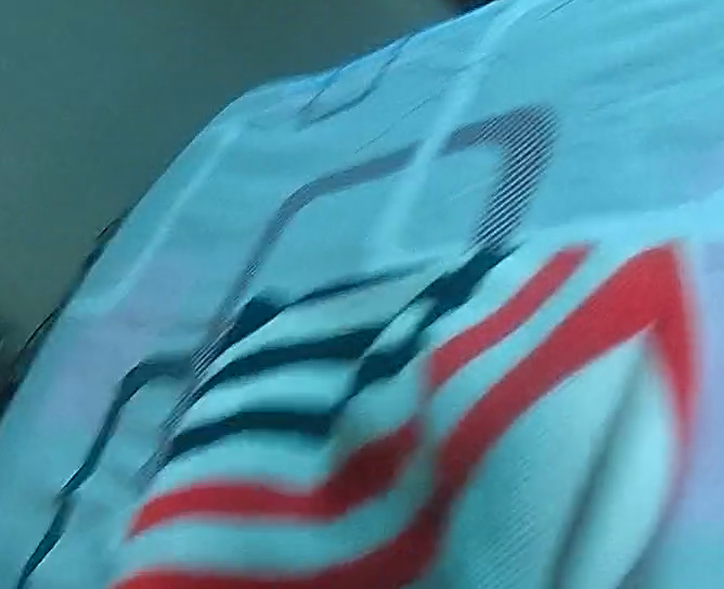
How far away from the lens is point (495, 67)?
49.8 centimetres

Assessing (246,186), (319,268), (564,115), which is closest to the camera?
(564,115)

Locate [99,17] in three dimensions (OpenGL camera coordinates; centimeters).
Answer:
(-63.0, 68.4, -179.9)

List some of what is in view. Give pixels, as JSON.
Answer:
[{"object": "garment", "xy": [348, 488]}]

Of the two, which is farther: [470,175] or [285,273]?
[285,273]

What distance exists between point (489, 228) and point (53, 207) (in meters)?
1.54

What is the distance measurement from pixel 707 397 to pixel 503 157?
0.22 meters

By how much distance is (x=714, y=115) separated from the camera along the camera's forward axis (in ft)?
1.05

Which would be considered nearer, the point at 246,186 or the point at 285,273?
the point at 285,273

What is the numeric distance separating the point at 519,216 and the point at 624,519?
7.49 inches

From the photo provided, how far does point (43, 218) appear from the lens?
1706mm

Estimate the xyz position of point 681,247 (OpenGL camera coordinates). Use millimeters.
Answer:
(119, 21, -287)

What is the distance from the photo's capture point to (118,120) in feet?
5.97

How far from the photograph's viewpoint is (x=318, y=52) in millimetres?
2127

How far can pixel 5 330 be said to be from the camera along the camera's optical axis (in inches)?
63.82

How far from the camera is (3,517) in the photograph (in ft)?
1.97

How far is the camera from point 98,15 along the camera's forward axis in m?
1.80

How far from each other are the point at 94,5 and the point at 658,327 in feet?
6.10
